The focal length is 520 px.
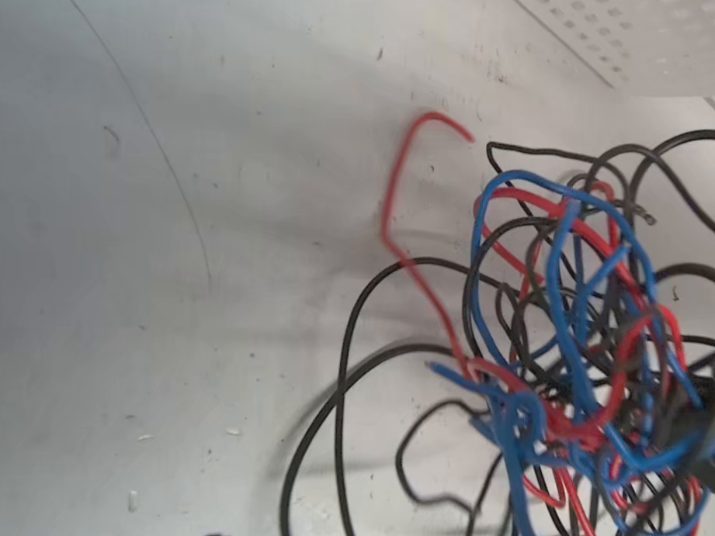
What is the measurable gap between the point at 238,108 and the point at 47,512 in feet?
0.394

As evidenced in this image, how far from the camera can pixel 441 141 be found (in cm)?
23.2

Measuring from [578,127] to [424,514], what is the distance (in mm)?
210

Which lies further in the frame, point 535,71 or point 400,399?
point 535,71

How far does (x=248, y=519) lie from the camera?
17.8 centimetres

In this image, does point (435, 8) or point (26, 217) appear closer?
point (26, 217)

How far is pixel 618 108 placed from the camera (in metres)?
0.304

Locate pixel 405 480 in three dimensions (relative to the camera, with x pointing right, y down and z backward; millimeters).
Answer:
(21, 78, -206)

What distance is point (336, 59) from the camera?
210mm

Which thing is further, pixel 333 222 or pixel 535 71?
pixel 535 71

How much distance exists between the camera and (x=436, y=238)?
0.738 feet

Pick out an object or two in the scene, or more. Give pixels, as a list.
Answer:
- cables (574, 370)

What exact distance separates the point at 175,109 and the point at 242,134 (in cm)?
2.1

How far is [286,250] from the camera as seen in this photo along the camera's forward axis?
0.193m

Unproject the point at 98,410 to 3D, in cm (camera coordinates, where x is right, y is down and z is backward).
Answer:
(-6.8, 3.7, -16.4)

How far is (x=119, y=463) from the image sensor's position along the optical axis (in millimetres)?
164

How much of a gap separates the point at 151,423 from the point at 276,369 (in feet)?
0.125

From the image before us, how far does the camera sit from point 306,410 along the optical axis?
0.626 ft
